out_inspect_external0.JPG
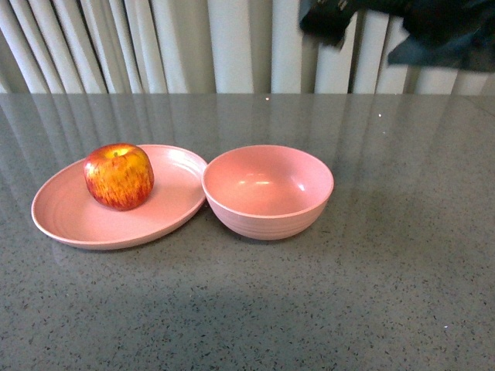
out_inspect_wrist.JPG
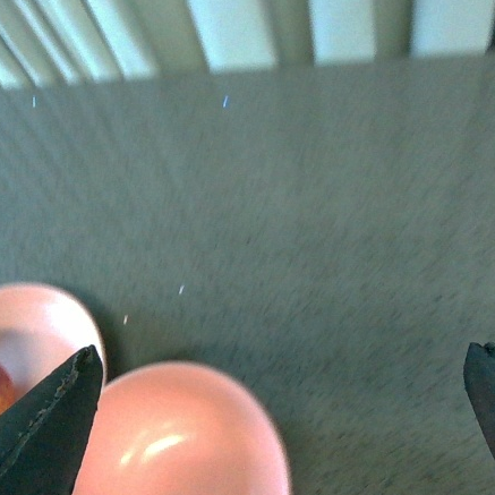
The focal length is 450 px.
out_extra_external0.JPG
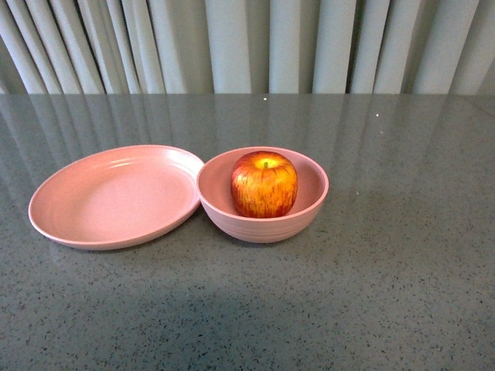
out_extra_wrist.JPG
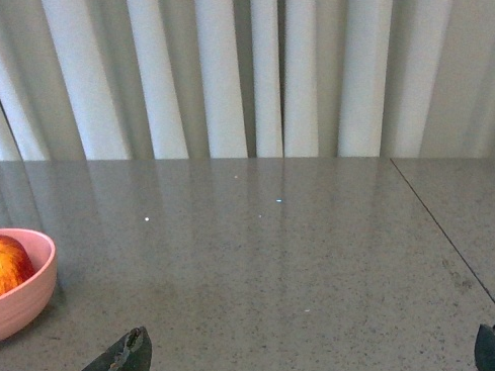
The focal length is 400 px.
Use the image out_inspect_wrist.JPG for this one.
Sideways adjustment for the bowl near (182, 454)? left by 4.1 cm
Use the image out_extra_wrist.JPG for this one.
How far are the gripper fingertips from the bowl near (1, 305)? 28.3 cm
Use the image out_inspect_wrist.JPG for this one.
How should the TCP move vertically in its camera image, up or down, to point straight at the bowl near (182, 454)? down
